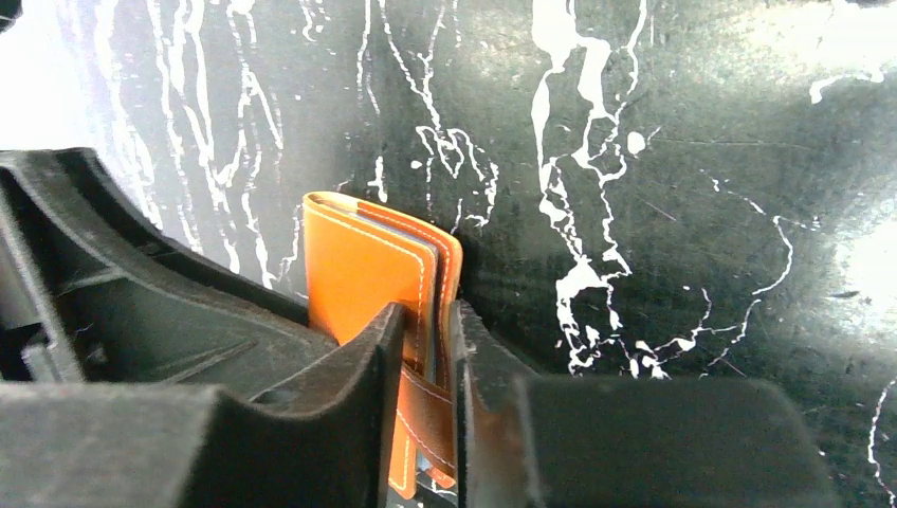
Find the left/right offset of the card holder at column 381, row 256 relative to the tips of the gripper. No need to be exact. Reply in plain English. It comes to 14 millimetres to the left.
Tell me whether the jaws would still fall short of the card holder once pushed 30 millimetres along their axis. no
